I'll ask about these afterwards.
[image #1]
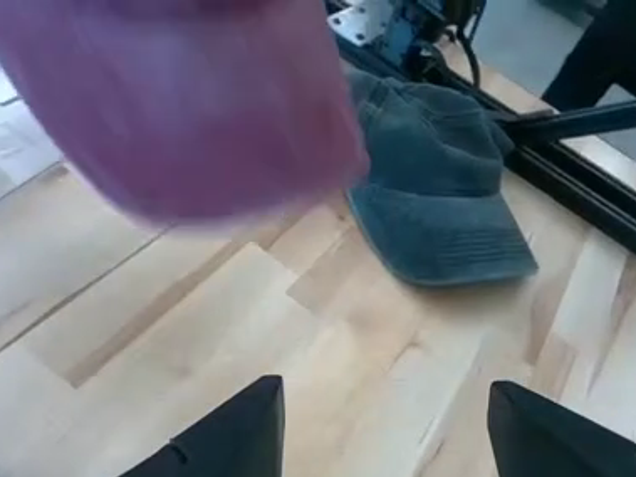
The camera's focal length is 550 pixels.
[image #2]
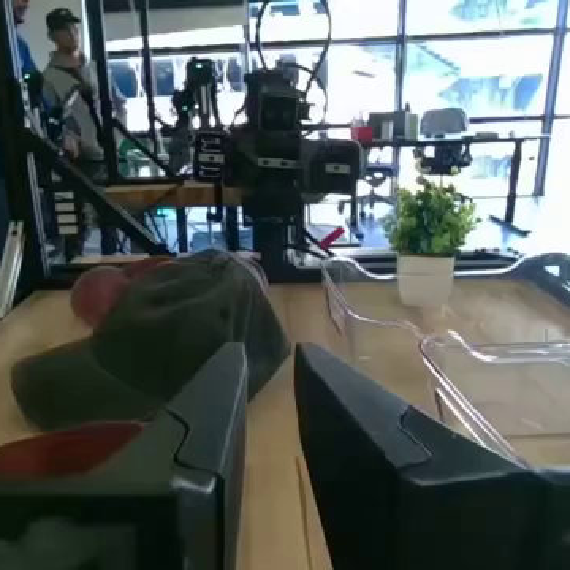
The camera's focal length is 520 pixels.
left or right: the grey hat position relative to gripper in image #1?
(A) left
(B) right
B
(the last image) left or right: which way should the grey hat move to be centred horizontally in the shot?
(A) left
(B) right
B
